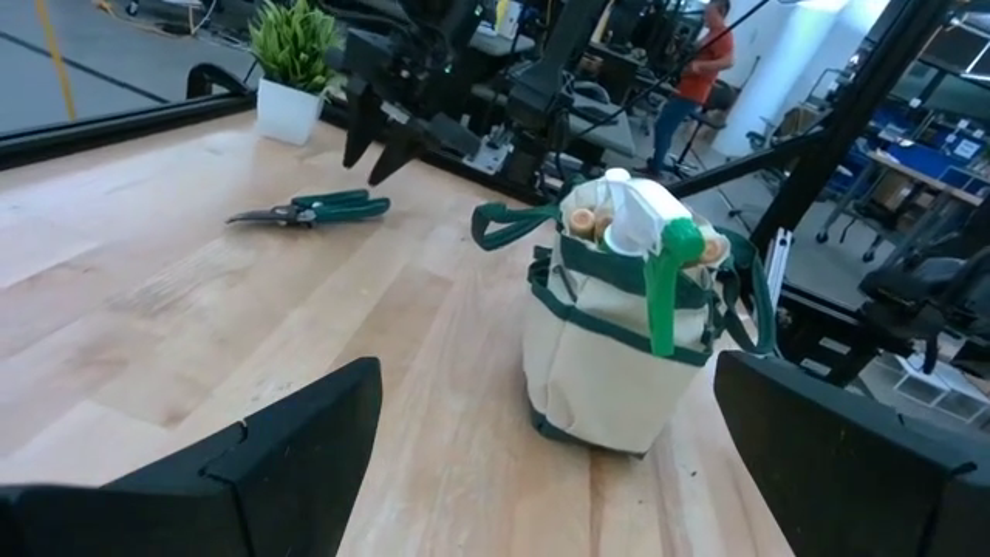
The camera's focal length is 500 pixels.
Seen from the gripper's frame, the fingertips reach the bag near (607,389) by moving 2.2 inches to the right, 4.2 inches down and 6.5 inches forward.
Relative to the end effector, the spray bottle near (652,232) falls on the right.
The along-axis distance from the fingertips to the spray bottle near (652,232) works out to 5.2 inches.
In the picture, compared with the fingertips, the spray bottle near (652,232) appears higher.
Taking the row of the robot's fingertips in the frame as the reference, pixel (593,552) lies below it.
